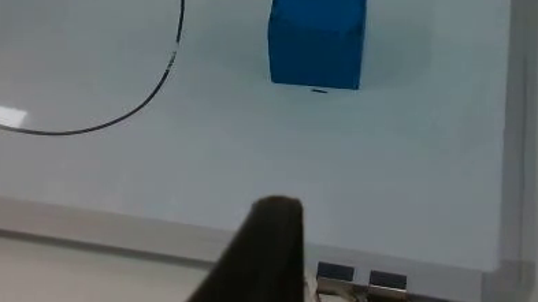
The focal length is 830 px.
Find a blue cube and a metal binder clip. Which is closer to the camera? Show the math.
Blue cube: at (318, 7), depth ≈ 43.8 cm
Metal binder clip: at (333, 276), depth ≈ 38.8 cm
Depths: 38.8 < 43.8
Closer: metal binder clip
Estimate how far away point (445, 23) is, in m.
0.498
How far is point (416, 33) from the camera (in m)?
0.493
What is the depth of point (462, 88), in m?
0.467
